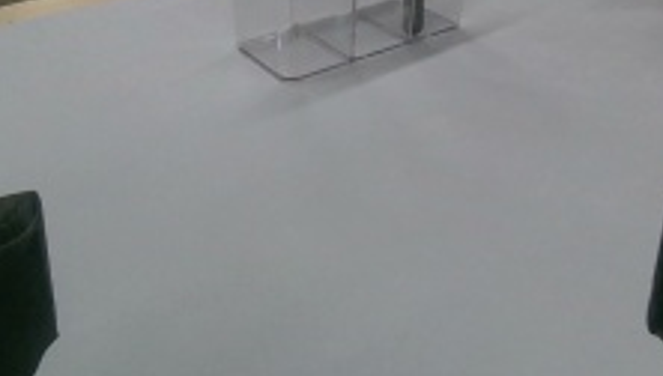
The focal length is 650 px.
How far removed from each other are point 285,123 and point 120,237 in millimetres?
101

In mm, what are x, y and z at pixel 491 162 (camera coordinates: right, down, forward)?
(69, -11, 287)

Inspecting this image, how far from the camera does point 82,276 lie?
0.228 m

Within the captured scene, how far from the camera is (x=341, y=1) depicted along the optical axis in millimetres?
330

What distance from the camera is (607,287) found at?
0.752ft

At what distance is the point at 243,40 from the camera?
36.1cm

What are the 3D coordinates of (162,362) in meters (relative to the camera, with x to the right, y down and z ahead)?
(-0.053, 0.054, 0.199)

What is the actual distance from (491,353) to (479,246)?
0.049 metres

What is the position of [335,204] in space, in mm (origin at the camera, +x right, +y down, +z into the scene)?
(1, 6, 262)

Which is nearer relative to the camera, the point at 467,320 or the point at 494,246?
the point at 467,320

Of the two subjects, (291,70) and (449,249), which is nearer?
(449,249)

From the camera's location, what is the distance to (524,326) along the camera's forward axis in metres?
0.215

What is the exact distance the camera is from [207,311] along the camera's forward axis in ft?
0.710

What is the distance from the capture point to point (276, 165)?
282 millimetres

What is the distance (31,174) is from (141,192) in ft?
0.176

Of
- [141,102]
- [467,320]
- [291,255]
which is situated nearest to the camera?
[467,320]

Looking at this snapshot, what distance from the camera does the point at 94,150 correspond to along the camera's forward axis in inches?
11.44

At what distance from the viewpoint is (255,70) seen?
351 mm

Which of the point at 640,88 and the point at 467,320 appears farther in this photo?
the point at 640,88

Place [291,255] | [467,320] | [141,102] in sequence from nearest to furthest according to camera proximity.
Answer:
[467,320], [291,255], [141,102]

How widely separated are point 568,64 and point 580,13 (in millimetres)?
75

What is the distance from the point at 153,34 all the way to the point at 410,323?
0.258m

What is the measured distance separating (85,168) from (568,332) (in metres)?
0.203
